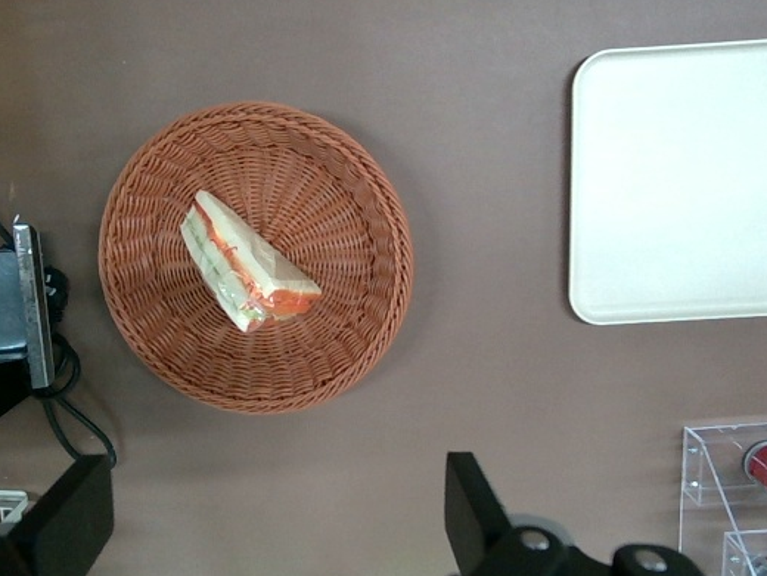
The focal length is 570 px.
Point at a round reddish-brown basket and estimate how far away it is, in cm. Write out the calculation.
Location: (350, 204)
Edges: (98, 257), (412, 257)
Span in pixels = 412 - 98 = 314 px
True span ≈ 29.0 cm
Distance from the camera = focal length · true span / span in pixels = 570 · 29.0 / 314 = 52.6 cm
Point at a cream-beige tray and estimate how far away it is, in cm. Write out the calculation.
Location: (704, 173)
Edges: (694, 45), (694, 319)
Span in pixels = 319 - 45 = 274 px
True span ≈ 26.6 cm
Distance from the camera = focal length · true span / span in pixels = 570 · 26.6 / 274 = 55.3 cm
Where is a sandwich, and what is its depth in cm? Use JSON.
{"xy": [244, 263], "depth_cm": 47.6}
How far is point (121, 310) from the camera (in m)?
0.539
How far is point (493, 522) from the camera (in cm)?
11.4
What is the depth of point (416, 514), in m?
0.641
